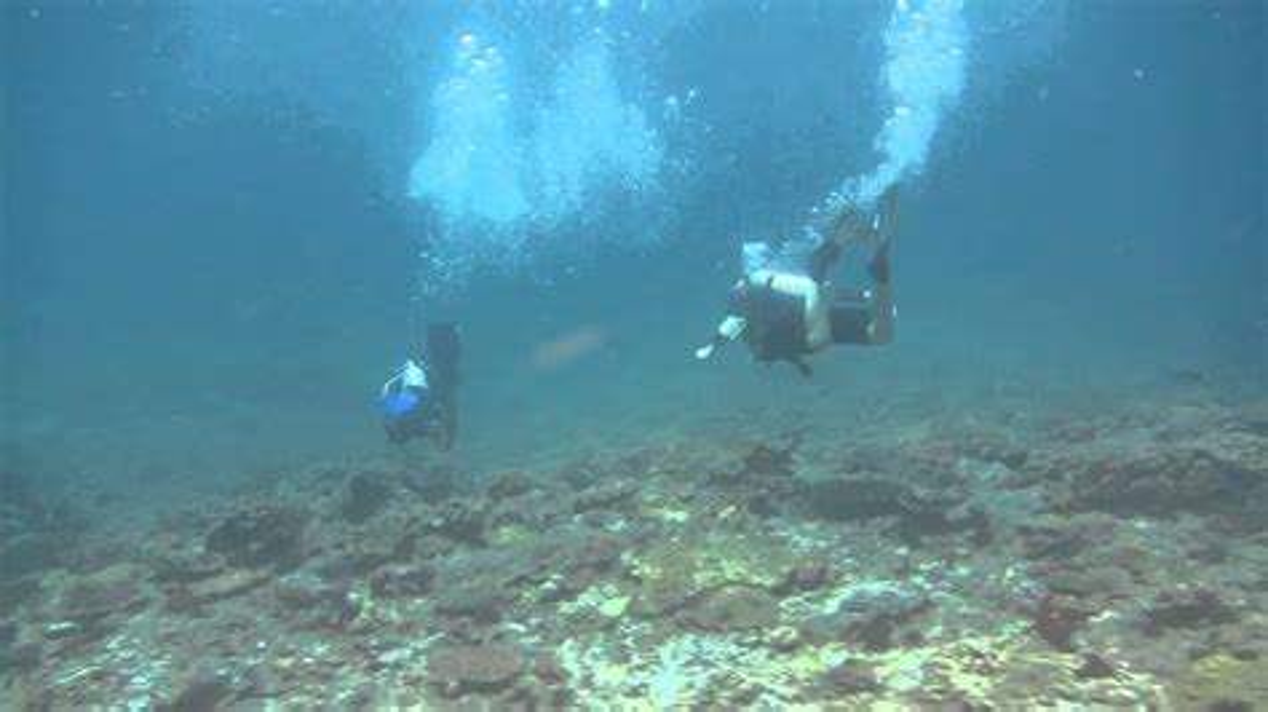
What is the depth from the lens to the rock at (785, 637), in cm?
508.6
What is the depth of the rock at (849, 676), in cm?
457.8
